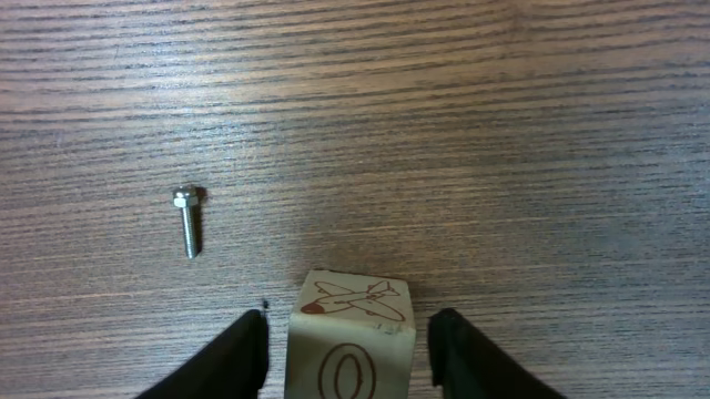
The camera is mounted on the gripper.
(1) Moving the tiny screw horizontally to reach the block @ (351, 325): right or left?
Solution: Right.
(2) Would the fingertips go beyond being level with the tiny screw if the gripper moved 0.04 meters the way it points? Return a boolean.
Solution: True
(3) With the tiny screw as the fixed target, is the block @ (351, 325) moved down or up in the image?
Solution: Up.
